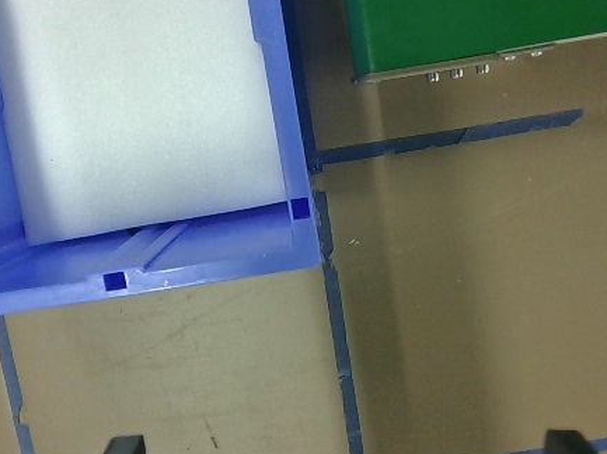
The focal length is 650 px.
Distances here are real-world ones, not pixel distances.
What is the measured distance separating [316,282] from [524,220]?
15.0cm

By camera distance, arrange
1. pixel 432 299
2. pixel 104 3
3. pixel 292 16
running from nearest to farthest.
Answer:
pixel 104 3
pixel 292 16
pixel 432 299

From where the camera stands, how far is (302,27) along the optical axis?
0.428 meters

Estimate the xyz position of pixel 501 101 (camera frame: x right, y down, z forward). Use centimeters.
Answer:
(13.2, -8.4, 43.5)

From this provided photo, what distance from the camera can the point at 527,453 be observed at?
0.478 metres

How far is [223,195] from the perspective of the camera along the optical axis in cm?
41.1

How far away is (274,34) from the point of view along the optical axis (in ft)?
0.974

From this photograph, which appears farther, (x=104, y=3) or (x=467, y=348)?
(x=467, y=348)

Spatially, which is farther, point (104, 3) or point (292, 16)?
point (292, 16)

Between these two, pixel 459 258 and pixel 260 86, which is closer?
pixel 260 86

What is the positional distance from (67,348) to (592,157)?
1.280 ft

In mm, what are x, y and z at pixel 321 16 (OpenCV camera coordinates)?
(12, -139, 426)

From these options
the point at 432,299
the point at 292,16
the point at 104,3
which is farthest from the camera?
the point at 432,299

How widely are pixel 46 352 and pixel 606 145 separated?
417mm

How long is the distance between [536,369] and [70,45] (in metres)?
0.383

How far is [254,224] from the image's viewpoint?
384 millimetres

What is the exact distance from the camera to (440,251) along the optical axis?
453 mm

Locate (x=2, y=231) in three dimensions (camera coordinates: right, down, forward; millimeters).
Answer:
(-181, 3, 387)

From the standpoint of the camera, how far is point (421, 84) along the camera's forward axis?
0.433m

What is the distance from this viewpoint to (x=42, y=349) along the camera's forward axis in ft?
1.535

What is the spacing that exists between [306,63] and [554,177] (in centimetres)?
18.5

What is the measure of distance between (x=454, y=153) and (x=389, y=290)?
105mm

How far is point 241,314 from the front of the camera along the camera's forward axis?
18.19 inches
